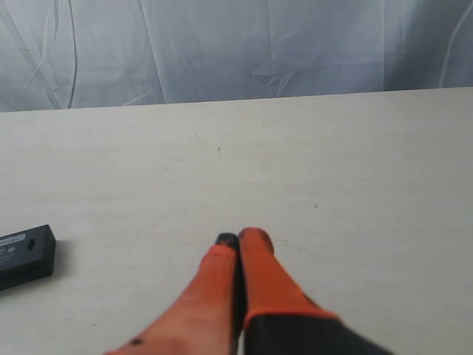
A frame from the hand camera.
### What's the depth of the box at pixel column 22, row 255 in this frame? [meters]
approx. 0.348 m

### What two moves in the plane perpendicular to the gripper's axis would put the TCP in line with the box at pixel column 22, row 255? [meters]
left: 0.201 m / down: 0.130 m

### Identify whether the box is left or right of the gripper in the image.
left

